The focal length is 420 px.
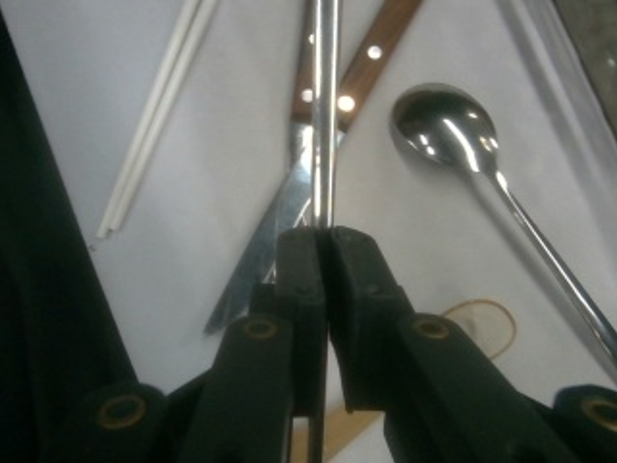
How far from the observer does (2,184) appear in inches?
8.81

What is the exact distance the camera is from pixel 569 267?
198 millimetres

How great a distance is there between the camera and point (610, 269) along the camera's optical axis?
0.200m

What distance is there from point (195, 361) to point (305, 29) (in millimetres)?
157

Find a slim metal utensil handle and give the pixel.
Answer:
(321, 116)

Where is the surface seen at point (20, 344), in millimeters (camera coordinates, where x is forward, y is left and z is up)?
(216, 156, -61)

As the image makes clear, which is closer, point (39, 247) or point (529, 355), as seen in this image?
point (529, 355)

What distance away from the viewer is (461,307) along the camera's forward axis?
7.55 inches

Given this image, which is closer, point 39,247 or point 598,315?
point 598,315

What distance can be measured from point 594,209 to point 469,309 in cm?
7.6

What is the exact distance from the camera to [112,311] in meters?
0.178

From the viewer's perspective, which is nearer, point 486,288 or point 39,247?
point 486,288

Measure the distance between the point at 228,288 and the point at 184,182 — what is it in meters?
0.052

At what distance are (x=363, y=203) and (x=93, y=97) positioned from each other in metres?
0.133

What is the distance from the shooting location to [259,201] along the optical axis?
18.8 cm

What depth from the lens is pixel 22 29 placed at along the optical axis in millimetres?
187

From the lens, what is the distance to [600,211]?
0.661ft

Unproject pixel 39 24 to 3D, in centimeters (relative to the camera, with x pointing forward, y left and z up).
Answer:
(18.7, 12.6, 9.7)
